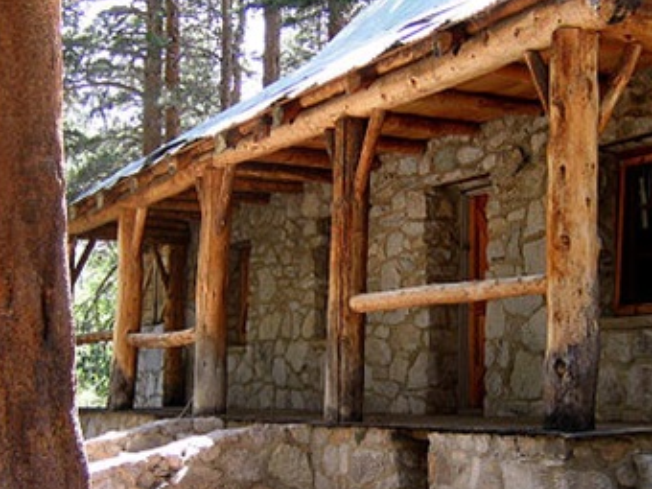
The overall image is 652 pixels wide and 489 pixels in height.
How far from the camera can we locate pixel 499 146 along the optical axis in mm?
9680

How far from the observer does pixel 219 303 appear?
10385 millimetres

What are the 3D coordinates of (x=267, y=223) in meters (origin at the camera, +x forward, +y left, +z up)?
(13.38, 0.72, 0.26)

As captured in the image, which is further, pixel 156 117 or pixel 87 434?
pixel 156 117

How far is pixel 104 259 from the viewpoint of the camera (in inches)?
1015

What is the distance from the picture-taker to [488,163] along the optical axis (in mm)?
9791

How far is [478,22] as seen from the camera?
6939 mm

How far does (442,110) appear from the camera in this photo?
8.96 meters

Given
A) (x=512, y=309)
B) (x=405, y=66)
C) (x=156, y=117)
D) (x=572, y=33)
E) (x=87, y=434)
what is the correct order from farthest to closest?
(x=156, y=117), (x=87, y=434), (x=512, y=309), (x=405, y=66), (x=572, y=33)

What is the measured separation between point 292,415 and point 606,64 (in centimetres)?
463

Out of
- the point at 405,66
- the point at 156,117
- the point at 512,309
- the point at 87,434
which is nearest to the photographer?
the point at 405,66

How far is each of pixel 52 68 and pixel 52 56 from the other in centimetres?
8

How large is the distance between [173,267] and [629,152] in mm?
7928

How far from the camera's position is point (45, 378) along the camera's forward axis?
22.3 feet

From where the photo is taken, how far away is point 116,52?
1946cm

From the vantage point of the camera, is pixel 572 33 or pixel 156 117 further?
pixel 156 117

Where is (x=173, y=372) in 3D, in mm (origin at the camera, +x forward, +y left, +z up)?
(13794, 1952, -1649)

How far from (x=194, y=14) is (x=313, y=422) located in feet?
47.0

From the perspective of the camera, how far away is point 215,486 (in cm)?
884

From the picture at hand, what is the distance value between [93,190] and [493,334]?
17.4 feet

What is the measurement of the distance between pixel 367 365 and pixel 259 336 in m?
2.44

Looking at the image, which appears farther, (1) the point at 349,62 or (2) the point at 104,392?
(2) the point at 104,392

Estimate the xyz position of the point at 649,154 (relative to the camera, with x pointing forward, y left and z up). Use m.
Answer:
(8.59, -2.59, 0.72)
